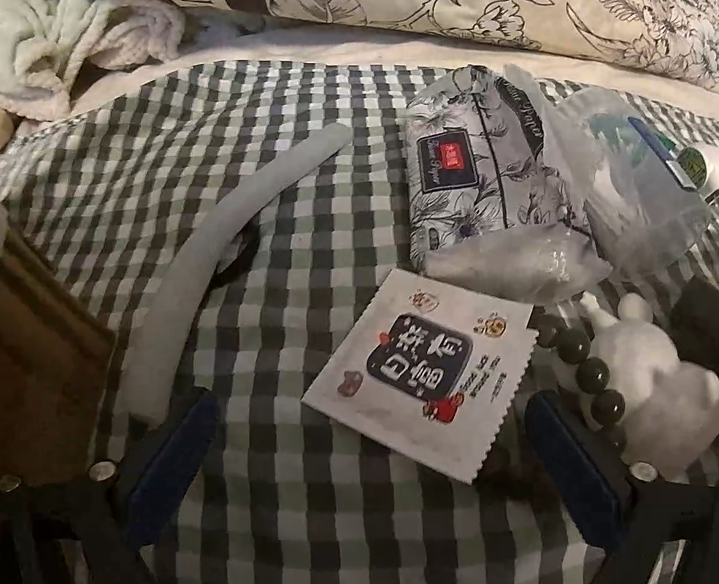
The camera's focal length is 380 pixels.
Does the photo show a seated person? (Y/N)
N
Find the white sachet. Give the pixel, then the depth in centimetres.
(422,380), 11.4 centimetres
Do you have the grey curved strip in sight? (Y/N)
Y
